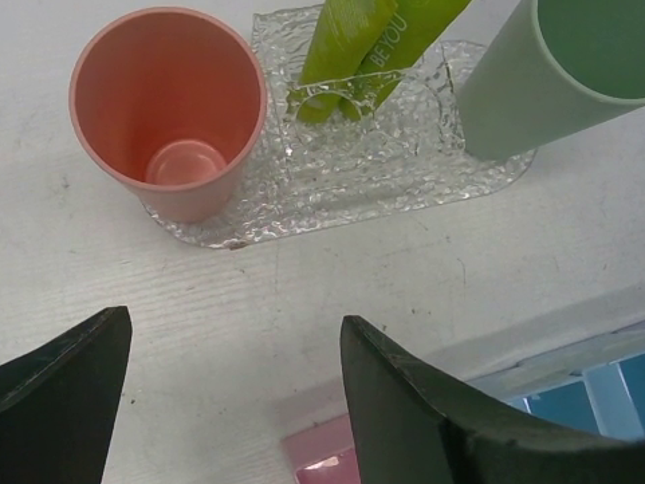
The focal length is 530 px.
- Relative to where the hand is now, is the tray @ x=401, y=165 left or right? Tell me briefly.
- Right for the tray @ x=401, y=165.
